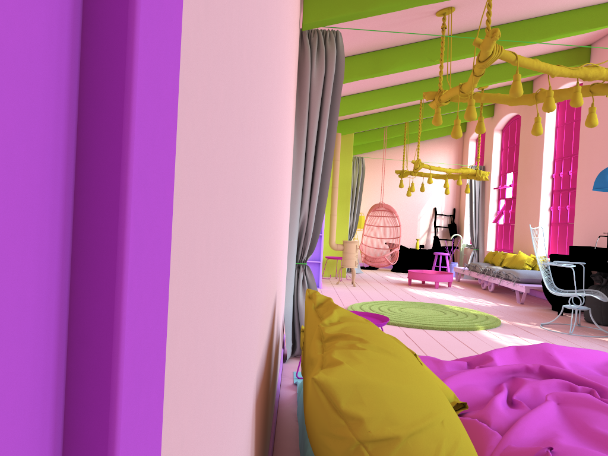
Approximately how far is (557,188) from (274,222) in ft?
30.1

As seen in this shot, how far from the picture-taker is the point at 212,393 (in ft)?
1.70

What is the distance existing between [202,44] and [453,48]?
252 inches

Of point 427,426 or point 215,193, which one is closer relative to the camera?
point 215,193

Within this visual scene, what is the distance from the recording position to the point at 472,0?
520cm

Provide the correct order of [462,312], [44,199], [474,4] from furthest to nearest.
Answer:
[462,312] > [474,4] > [44,199]

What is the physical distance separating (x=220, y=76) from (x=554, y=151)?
1039cm

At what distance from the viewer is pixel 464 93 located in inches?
188

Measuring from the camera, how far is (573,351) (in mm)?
2932

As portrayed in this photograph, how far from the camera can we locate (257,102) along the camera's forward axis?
0.84 metres

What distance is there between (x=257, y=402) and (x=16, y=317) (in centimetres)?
116

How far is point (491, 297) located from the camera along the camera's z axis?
906cm

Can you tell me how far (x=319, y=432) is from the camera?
1.25 m

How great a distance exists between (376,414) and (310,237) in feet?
10.6

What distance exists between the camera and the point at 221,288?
1.80ft

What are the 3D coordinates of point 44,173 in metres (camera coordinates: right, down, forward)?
(-0.09, -0.02, 0.19)

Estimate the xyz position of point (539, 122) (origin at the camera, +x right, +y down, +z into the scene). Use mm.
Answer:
(2174, -1030, 4863)

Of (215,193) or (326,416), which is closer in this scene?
(215,193)

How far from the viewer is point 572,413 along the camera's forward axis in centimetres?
209

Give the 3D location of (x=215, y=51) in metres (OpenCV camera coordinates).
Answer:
(-0.07, -0.15, 0.43)

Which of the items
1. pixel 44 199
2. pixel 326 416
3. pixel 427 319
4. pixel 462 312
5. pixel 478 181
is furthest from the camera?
pixel 478 181

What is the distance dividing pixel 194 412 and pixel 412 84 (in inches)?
329

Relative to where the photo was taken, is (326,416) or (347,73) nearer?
(326,416)
